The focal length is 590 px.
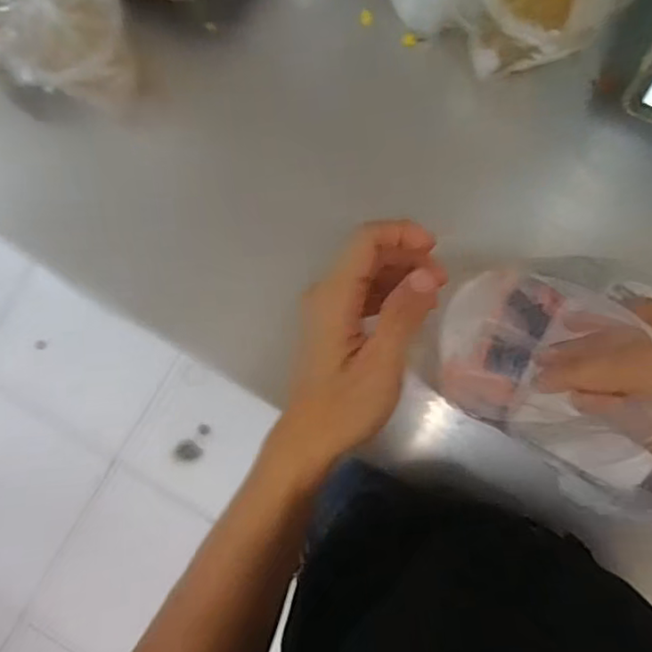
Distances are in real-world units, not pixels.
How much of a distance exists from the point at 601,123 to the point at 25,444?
178.6cm

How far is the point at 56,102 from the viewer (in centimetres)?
49.9

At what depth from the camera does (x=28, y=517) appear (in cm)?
183.5

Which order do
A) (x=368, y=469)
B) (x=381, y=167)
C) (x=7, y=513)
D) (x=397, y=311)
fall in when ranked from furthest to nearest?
(x=7, y=513)
(x=381, y=167)
(x=368, y=469)
(x=397, y=311)

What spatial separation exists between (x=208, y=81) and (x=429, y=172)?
0.239 m

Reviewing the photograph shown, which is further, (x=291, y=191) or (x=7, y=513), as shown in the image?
(x=7, y=513)

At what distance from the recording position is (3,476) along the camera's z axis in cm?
176.1

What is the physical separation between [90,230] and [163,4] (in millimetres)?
210

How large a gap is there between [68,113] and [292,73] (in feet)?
0.696

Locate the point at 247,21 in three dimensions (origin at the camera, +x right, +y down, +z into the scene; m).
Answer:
(-0.074, -0.287, 0.539)

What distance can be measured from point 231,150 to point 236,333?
18.6 cm

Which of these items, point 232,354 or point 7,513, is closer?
point 232,354

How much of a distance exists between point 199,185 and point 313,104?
0.141 m

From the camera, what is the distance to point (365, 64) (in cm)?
57.3

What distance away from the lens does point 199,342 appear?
1.987 ft

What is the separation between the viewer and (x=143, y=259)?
22.37 inches

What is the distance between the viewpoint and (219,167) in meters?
0.585

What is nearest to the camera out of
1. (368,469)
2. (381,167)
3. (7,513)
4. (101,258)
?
(368,469)

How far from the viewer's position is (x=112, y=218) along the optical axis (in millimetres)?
550

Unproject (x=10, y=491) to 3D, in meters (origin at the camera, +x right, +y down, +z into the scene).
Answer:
(-0.920, 0.469, 1.786)

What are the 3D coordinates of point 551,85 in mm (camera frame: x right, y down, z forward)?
(209, -226, 533)

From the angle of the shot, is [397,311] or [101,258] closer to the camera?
[397,311]

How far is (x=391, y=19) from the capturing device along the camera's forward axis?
1.798ft
